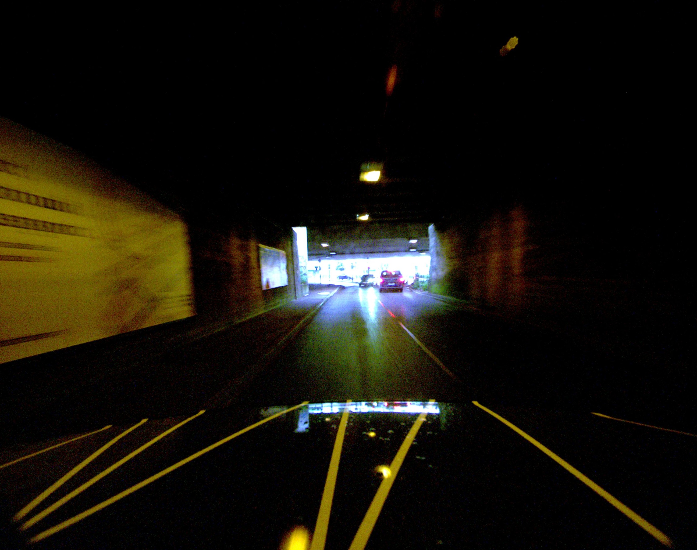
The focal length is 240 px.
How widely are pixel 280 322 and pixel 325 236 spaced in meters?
14.3

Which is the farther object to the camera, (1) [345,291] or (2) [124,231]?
(1) [345,291]

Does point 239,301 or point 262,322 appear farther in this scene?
point 262,322

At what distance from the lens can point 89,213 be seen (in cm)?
336

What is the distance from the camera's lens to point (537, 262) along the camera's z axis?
6.75 m

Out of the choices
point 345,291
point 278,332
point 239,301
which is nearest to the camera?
point 278,332

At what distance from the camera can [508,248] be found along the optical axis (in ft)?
26.4

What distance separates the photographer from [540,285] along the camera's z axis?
6574mm

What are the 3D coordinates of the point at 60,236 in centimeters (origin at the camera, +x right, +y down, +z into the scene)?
(-356, -50, 301)

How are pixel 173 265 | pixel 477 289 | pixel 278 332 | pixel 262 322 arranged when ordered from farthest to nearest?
pixel 477 289, pixel 262 322, pixel 278 332, pixel 173 265

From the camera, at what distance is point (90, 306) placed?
329 cm

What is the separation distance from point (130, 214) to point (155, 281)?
1177 millimetres

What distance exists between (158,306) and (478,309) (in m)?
10.3

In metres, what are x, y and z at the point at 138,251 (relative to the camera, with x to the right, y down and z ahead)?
(-3.51, -0.43, 4.06)

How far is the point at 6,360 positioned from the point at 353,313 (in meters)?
8.98

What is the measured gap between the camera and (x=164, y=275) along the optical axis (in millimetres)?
4598

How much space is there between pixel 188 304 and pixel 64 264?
230 centimetres

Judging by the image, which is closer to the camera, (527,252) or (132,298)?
(132,298)

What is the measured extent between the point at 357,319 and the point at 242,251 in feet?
15.1

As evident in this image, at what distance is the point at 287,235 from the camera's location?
45.1 feet

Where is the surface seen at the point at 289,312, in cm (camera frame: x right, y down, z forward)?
(-256, 147, 1035)

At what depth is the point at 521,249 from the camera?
7.35 m

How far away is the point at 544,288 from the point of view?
21.2 feet
